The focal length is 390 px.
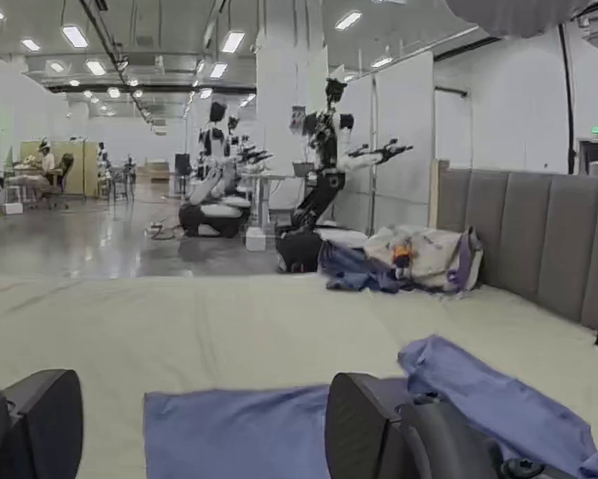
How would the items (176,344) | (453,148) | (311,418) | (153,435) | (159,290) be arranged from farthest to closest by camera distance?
(453,148) > (159,290) > (176,344) > (311,418) > (153,435)

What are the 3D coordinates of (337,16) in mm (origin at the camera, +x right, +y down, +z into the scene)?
(1027, -4655, 7398)

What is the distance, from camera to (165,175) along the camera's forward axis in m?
7.095

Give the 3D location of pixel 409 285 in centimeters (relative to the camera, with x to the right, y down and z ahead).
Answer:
(32.7, 13.7, 112.3)

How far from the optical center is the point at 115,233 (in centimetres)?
428.9

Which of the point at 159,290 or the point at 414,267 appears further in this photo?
the point at 414,267

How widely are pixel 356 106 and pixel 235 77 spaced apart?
4531mm

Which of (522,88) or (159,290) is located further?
(522,88)

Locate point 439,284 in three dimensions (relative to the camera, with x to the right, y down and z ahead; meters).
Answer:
(0.413, 0.132, 1.096)

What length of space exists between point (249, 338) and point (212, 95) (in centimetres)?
756.2

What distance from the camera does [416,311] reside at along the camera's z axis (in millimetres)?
932

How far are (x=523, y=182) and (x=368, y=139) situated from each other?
2.990 metres

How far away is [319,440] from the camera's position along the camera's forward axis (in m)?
0.453

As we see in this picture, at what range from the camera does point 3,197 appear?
16.674 feet

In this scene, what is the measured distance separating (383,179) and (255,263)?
4.767 ft

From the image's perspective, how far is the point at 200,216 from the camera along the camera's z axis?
13.757 ft

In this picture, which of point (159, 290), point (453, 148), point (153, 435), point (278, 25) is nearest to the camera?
point (153, 435)

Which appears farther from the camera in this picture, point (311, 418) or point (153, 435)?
point (311, 418)

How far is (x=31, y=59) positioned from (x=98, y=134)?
235.1cm

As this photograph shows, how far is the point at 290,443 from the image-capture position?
44.4 centimetres

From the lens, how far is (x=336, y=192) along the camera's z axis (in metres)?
2.990

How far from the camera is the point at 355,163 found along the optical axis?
2.810 meters

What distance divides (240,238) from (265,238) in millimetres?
417
